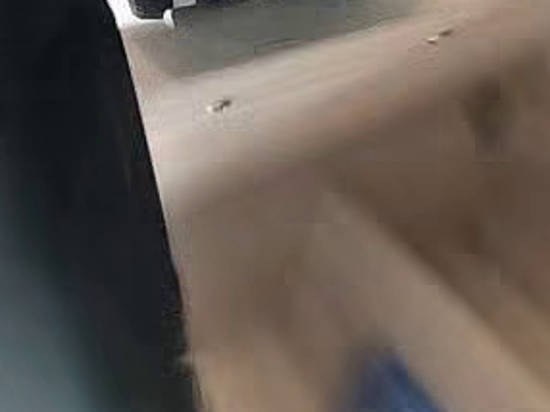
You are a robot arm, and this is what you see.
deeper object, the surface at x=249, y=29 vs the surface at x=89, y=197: The surface at x=249, y=29.
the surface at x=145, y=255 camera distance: 66 mm.
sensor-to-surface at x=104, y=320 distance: 63 mm.
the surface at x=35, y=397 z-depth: 63 mm.
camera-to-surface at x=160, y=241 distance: 70 mm.
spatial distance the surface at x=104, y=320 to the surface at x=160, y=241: 12 mm.
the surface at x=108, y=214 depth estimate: 60 mm.
